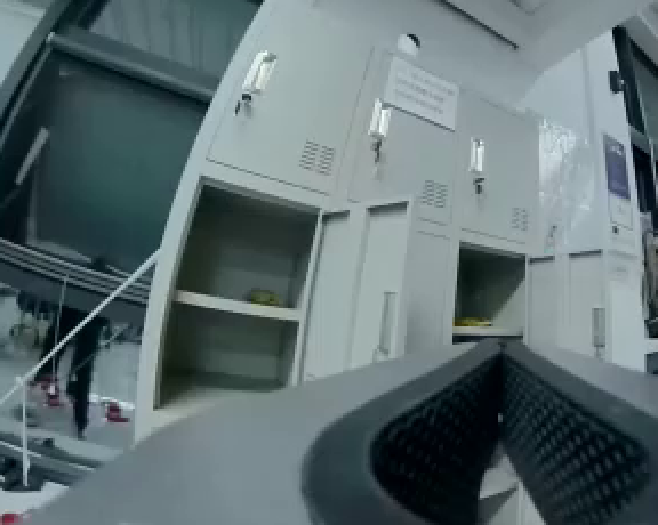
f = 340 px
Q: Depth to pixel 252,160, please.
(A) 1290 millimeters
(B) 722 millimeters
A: B
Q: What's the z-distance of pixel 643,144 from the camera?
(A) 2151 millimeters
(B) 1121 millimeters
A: A
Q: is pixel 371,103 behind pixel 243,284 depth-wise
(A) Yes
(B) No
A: B
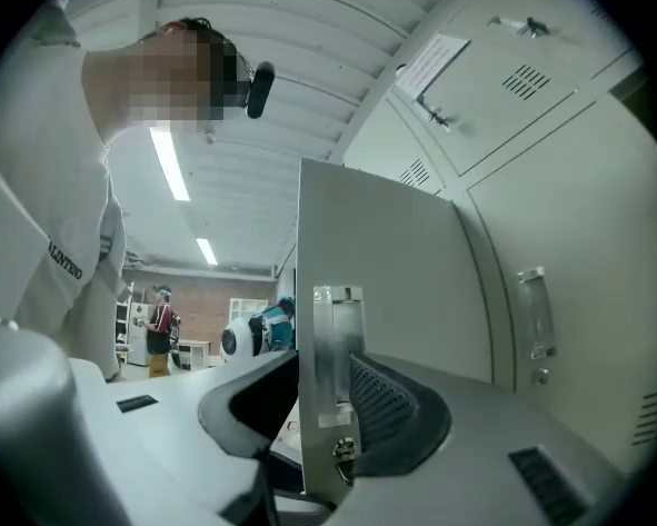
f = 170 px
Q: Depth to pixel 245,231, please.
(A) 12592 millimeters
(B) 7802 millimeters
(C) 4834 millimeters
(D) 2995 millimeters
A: D
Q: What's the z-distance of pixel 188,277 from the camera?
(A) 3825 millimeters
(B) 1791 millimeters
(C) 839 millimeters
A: A
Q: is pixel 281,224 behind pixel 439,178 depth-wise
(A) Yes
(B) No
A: A
